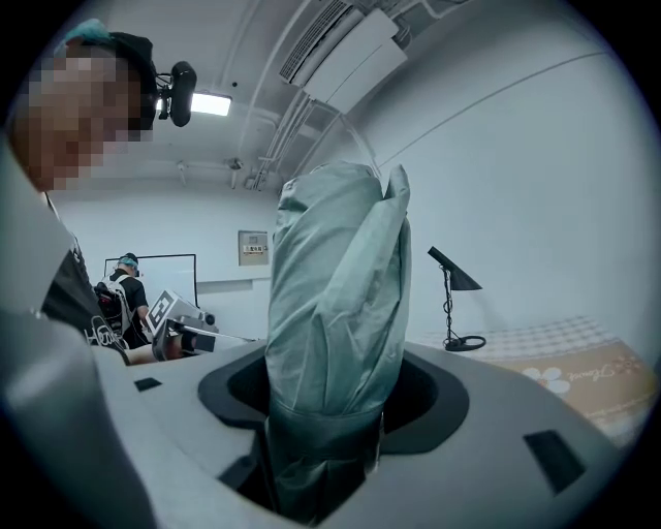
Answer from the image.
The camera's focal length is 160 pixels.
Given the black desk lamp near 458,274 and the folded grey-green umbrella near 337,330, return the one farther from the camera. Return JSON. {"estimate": "black desk lamp"}
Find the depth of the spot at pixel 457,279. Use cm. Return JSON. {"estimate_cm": 59.8}
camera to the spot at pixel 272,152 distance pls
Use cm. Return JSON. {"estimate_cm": 182.5}
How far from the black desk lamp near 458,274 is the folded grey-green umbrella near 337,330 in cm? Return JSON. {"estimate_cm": 79.5}
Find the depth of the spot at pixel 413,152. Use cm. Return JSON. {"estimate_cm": 96.9}
